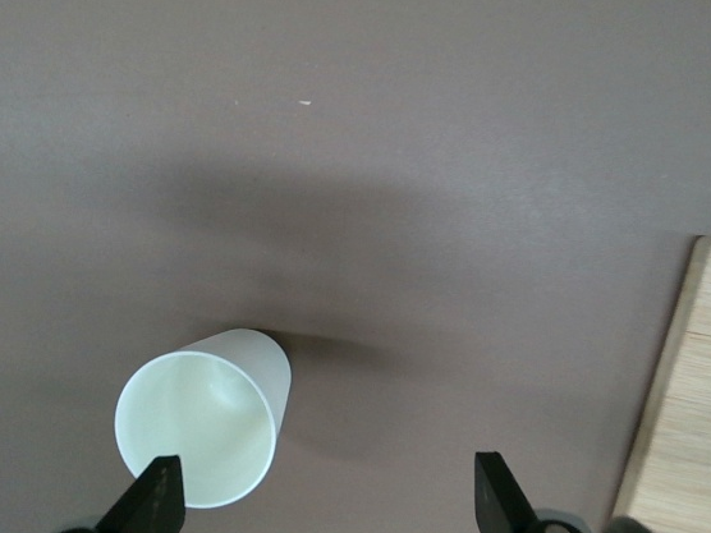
(1) the depth at the spot at pixel column 426, row 435? (Unit: cm)
Solution: around 29.6cm
(2) What's the distance from my viewpoint to the spot at pixel column 427, row 182? (Unit: cm)
Solution: around 27.8cm
(3) Range to the spot at pixel column 673, row 83? (Unit: cm)
Solution: around 26.1cm
